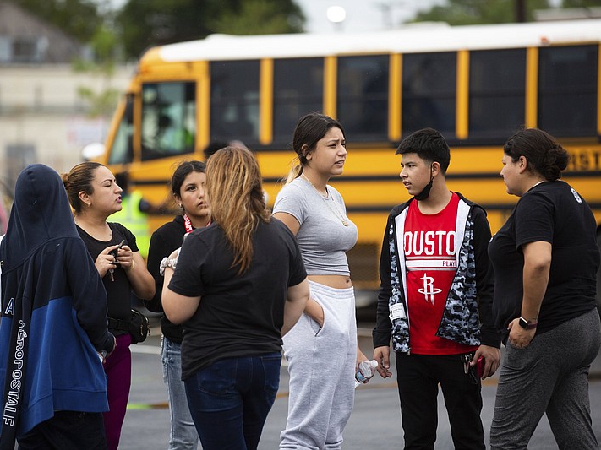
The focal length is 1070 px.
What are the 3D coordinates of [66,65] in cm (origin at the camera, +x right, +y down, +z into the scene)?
(-1396, -953, 6398)

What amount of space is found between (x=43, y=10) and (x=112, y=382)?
255 ft

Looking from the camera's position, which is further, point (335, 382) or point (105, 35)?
point (105, 35)

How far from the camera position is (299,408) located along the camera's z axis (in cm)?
501

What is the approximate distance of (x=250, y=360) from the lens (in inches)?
158

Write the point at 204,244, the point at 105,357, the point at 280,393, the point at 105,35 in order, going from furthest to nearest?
1. the point at 105,35
2. the point at 280,393
3. the point at 105,357
4. the point at 204,244

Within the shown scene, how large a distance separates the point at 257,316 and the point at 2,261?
1122 millimetres

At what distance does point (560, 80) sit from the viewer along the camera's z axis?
13144 millimetres

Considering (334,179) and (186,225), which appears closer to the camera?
(186,225)

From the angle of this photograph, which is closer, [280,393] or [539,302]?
[539,302]

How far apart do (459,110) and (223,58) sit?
3237mm

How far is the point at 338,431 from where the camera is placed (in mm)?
5129

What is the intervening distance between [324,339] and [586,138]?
8.87 metres

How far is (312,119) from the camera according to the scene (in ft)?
16.9

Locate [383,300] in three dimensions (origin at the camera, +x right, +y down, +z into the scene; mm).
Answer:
(407, 374, 5278)

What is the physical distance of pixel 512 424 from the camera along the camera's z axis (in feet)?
15.4

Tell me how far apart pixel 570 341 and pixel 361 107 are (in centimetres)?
948

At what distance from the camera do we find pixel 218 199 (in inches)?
160

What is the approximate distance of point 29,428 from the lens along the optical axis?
13.9 feet

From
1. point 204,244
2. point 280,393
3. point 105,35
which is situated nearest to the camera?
point 204,244

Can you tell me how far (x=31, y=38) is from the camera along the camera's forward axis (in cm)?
6667

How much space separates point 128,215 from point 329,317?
8307mm

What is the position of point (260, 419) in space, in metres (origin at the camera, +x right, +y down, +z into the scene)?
(-0.15, 0.75, 4.16)
